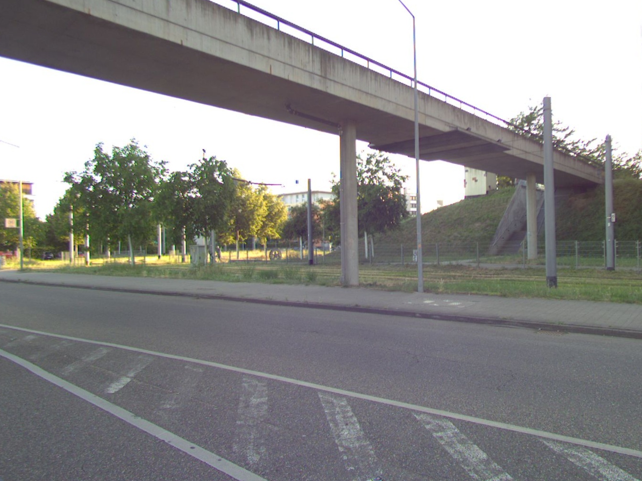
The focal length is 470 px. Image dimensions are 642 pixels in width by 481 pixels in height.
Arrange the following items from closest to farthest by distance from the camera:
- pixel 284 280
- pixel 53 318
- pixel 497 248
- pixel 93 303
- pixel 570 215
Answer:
1. pixel 53 318
2. pixel 93 303
3. pixel 284 280
4. pixel 570 215
5. pixel 497 248

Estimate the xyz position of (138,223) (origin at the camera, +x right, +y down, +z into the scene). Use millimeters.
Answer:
(-10772, -955, 29123)

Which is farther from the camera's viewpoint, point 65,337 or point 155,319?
point 155,319

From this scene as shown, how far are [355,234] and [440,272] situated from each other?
33.2 ft

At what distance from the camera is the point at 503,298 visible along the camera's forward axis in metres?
12.1

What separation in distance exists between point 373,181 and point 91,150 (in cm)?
1881

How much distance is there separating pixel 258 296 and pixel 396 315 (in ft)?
17.8

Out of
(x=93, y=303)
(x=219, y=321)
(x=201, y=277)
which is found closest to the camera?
(x=219, y=321)

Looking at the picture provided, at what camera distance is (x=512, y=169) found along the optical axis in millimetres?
28608

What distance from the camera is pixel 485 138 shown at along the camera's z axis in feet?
67.1

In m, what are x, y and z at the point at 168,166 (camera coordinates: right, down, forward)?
(-9.87, -4.72, 31.92)

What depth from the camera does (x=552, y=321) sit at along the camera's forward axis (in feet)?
28.7

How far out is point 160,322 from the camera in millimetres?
10150

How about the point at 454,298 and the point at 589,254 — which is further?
the point at 589,254

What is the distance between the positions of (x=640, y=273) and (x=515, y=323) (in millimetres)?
14802

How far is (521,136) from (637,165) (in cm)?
5263

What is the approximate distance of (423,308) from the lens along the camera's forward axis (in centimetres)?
1118

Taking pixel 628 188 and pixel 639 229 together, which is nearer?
pixel 639 229

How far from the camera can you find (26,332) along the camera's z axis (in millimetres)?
8918

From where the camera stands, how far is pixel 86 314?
11.6 m

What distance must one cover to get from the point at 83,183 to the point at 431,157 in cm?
2013

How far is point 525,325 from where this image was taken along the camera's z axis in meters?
8.87

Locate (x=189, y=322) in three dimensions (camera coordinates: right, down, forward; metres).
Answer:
(-2.72, 1.65, 10.16)
